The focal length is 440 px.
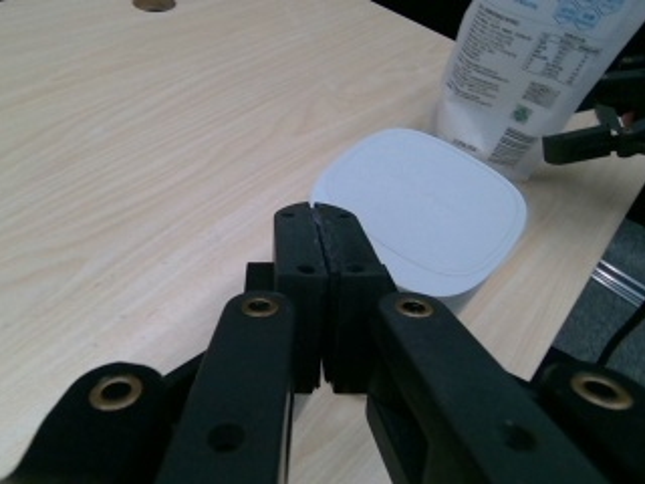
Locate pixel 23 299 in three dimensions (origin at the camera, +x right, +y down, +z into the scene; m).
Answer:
(-0.171, 0.033, 0.234)

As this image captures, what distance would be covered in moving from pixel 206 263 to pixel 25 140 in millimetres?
182

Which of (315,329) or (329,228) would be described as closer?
(315,329)

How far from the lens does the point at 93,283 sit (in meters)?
0.250

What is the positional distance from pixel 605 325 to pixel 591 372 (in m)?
1.349

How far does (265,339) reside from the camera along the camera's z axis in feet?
0.222

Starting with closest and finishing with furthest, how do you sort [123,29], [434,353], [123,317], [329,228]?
1. [434,353]
2. [329,228]
3. [123,317]
4. [123,29]

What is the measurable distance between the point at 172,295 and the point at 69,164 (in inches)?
5.55

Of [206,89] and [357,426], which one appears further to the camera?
[206,89]

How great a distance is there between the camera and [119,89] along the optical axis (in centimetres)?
37.2

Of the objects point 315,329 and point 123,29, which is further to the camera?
point 123,29

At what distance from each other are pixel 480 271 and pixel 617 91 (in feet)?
0.902

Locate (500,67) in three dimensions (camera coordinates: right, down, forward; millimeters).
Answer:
(135, -133, 346)

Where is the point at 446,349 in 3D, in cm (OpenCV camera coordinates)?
(1.8, 1.6, 6.8)

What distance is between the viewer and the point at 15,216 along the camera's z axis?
0.268 metres

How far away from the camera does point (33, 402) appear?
0.664 ft

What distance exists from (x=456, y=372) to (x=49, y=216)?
292 millimetres

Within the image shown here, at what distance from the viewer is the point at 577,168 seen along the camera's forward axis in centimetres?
42.5

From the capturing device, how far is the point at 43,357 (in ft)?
0.712

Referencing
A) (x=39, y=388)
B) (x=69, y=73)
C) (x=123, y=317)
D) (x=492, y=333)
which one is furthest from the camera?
(x=69, y=73)

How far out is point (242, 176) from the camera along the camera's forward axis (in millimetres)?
332

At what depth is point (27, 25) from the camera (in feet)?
1.352

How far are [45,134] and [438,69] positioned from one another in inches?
15.84
